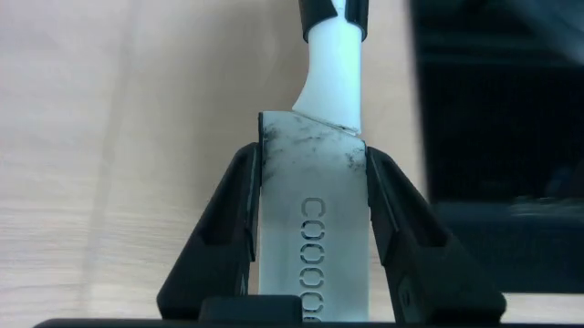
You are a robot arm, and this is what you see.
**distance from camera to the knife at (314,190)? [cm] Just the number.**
11.9

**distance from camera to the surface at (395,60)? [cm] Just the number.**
24.4

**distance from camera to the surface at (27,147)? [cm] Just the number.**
21.0

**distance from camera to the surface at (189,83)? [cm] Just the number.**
23.1

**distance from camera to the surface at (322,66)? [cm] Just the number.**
13.0

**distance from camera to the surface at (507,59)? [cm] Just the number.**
24.5

